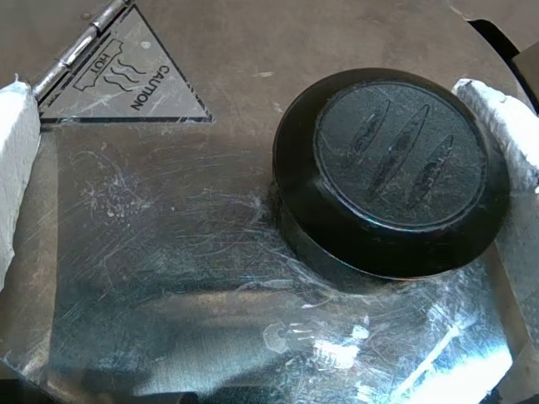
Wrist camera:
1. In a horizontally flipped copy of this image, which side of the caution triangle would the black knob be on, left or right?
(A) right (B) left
(B) left
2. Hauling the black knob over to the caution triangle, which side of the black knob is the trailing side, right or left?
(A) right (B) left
(A) right
